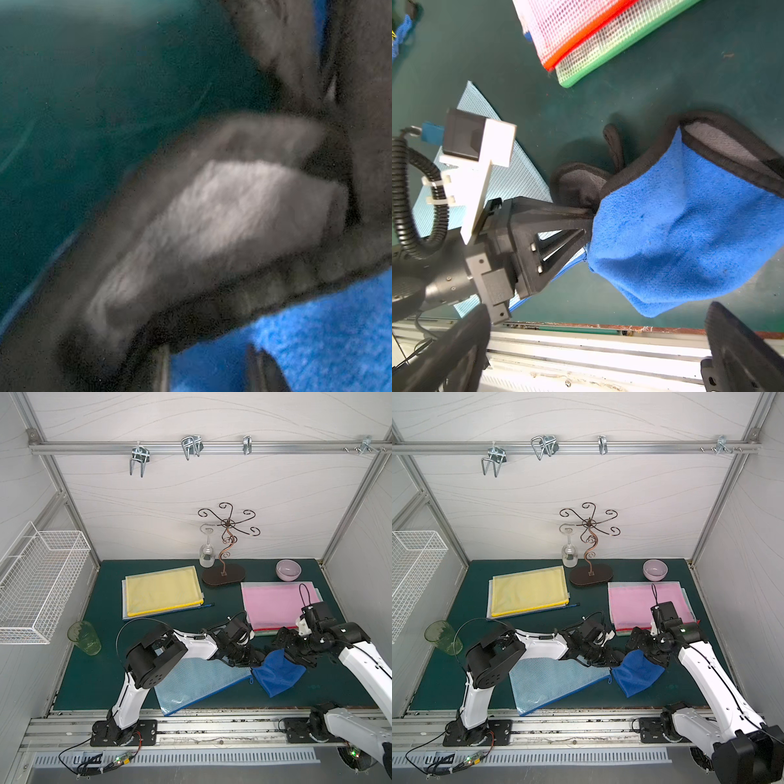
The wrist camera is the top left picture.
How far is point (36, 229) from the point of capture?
0.078 meters

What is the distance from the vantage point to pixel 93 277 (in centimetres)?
7.4

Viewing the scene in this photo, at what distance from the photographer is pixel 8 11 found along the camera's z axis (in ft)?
0.199

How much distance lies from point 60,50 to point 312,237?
6.4cm

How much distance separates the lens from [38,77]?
0.223ft

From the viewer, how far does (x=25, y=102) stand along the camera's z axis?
0.223 feet

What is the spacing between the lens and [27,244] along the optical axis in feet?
0.255

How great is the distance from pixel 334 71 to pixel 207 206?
0.180 feet

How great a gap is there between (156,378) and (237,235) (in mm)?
28

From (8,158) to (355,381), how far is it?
0.282ft

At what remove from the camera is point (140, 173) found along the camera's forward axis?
76 millimetres

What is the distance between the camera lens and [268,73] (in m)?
0.092

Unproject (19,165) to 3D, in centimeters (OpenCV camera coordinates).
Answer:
(-2.9, -0.5, 7.2)

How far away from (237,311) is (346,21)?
74 millimetres

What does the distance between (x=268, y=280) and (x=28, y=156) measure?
50 mm

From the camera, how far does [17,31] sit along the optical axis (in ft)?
0.205

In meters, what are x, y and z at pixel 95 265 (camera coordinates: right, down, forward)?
(-0.016, 0.010, 0.074)

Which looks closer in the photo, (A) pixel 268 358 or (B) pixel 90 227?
(B) pixel 90 227

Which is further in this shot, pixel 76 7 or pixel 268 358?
pixel 268 358

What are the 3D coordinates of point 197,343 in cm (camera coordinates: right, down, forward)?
(0.1, 2.6, 8.8)
